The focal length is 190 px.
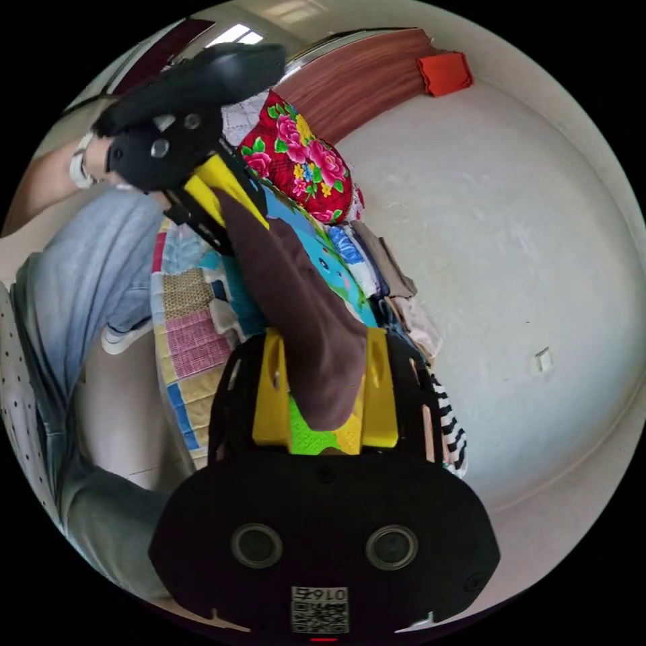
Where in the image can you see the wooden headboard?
[363, 74]

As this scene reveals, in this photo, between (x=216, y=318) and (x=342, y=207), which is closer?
(x=216, y=318)

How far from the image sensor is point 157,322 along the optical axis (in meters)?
0.17

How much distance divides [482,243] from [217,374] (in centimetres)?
113.0

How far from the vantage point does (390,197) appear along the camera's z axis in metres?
0.91

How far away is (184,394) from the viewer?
15.5cm

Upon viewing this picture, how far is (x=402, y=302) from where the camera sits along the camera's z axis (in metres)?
0.68

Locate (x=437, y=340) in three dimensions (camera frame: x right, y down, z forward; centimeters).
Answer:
(49.1, 5.1, 74.9)

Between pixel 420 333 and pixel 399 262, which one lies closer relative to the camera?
pixel 420 333

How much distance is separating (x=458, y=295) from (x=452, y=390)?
1.607 feet

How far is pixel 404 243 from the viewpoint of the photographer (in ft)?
2.97

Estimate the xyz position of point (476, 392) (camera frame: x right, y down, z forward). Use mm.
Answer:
(789, 330, 769)

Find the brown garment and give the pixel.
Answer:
[296,296]

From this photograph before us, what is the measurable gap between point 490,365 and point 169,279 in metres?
1.19

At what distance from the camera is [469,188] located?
66.4cm

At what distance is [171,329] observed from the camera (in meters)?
0.17

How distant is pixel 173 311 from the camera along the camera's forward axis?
0.18 meters

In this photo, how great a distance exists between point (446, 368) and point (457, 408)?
0.804ft

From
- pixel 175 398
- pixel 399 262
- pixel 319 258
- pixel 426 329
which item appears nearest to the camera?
pixel 175 398
